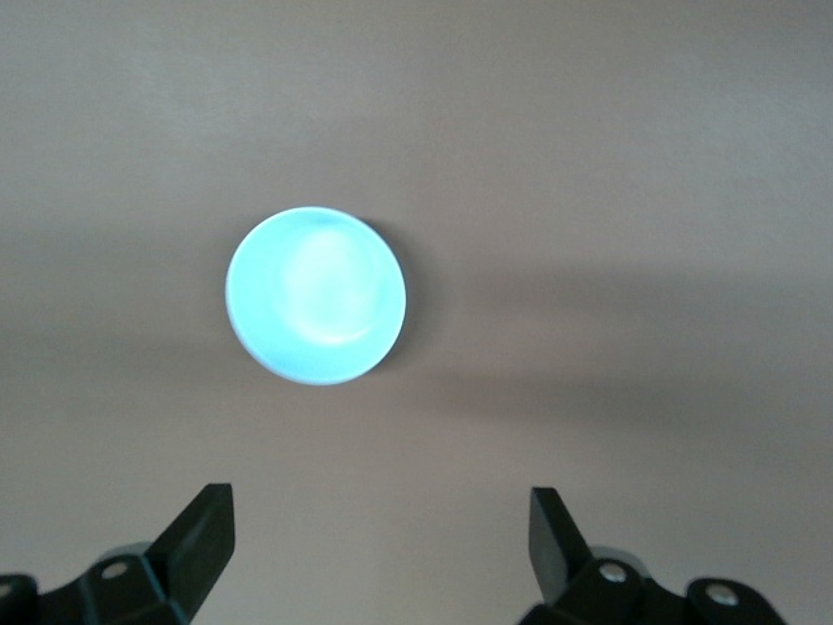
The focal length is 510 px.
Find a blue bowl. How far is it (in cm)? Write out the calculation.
Location: (314, 280)
Edge pixels: (251, 231), (380, 360)
Size in pixels = sqrt((380 - 251)^2 + (360 - 231)^2) = 182 px
Physical size ≈ 11.8 cm
Depth = focal length * physical size / size in pixels = 510 * 11.8 / 182 = 33.1 cm
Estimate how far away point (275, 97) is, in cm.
33.7
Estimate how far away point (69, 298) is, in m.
0.378
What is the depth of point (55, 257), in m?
0.371
